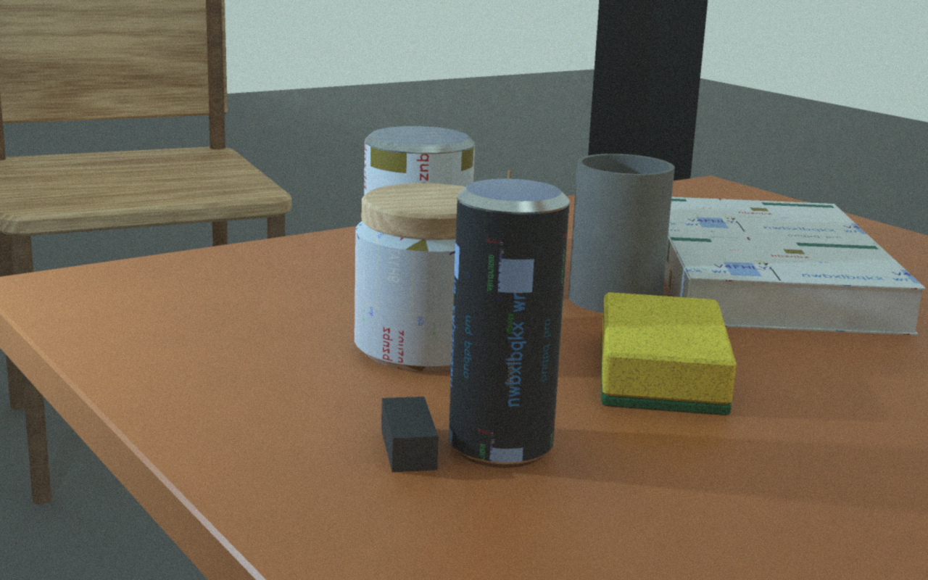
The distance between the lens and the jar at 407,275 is 27 inches.
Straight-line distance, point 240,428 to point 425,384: 5 inches.
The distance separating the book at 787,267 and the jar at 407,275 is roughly 11 inches.
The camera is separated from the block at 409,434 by 23 inches.
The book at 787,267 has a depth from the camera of 32 inches.
